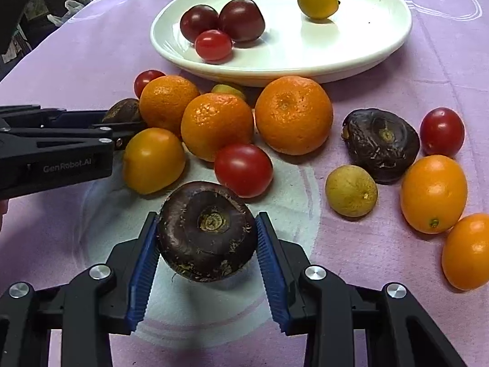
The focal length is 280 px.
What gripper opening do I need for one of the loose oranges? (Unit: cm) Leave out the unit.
4.5

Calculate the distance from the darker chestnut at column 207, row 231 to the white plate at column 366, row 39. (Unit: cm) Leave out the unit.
21.8

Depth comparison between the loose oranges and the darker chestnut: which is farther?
loose oranges

